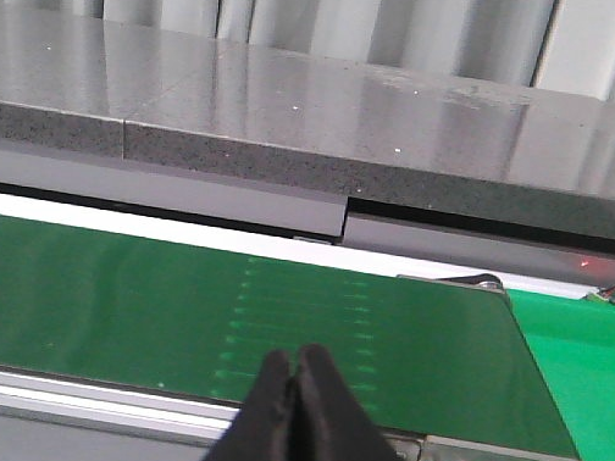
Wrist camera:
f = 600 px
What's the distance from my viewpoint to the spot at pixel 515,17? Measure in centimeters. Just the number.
106
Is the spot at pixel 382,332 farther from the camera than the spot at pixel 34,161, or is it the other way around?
spot at pixel 34,161
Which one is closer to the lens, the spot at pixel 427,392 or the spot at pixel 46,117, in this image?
spot at pixel 427,392
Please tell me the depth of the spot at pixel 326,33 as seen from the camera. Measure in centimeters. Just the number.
110
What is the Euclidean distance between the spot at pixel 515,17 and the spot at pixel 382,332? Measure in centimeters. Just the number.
89
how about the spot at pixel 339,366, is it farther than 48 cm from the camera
nope
